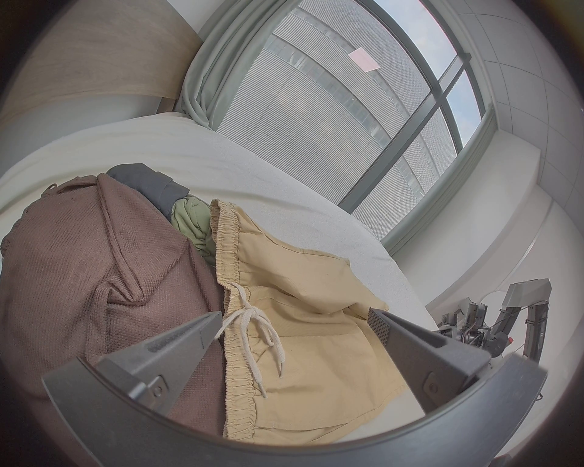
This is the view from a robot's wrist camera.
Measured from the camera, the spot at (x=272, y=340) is 16.9 centimetres away.
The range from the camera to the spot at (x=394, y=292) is 63.1 centimetres.
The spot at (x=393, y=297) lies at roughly 58.3 centimetres from the camera.
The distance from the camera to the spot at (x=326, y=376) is 18.9 centimetres.
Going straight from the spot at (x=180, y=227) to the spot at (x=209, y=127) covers 97.0 centimetres.
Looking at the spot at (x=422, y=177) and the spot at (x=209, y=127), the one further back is the spot at (x=422, y=177).
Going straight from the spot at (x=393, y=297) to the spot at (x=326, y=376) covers 55.6 centimetres.
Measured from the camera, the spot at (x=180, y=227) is 19.6 centimetres away.
